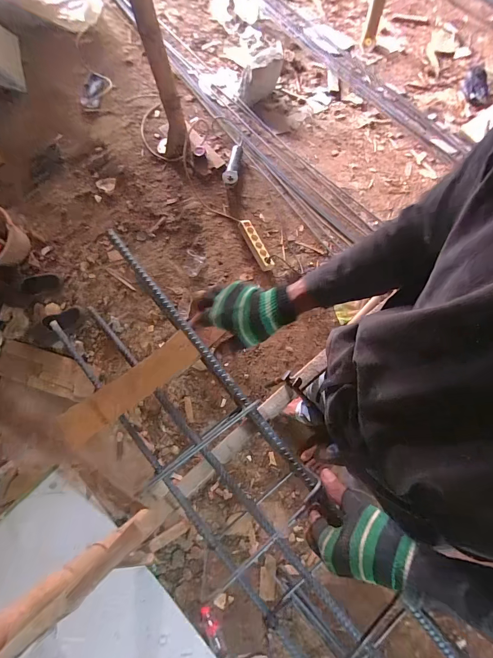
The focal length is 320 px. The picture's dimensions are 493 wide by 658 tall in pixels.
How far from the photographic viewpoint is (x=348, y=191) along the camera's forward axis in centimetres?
155.2

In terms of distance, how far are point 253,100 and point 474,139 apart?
116.4 cm

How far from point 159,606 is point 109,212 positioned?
168.7 cm

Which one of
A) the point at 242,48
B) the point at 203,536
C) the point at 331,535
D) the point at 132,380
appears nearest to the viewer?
the point at 331,535

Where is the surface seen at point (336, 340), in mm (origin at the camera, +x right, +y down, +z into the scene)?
(166, 22, 596)

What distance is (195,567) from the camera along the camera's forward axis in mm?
1248

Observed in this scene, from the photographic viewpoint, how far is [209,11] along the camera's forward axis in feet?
5.99

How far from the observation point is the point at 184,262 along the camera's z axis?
1.49m

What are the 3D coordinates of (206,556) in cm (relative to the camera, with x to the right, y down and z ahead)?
(-15.6, 89.1, 126.0)

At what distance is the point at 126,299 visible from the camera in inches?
58.07

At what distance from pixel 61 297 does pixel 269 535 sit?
4.465 ft

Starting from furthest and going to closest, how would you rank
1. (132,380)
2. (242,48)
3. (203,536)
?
(242,48)
(203,536)
(132,380)

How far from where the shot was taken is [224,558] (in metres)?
1.26

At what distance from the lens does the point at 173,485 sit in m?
0.56

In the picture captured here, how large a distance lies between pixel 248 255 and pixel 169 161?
25.16 inches

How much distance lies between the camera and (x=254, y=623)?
1207mm

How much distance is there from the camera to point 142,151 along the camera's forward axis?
1615 millimetres

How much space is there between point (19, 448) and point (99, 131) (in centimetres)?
153.8

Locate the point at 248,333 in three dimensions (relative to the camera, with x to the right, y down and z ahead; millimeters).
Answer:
(4, 7, 506)

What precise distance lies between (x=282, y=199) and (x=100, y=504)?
5.077ft

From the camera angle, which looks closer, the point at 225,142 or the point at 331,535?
the point at 331,535

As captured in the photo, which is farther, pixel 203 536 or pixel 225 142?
pixel 225 142

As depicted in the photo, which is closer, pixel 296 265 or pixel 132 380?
pixel 132 380
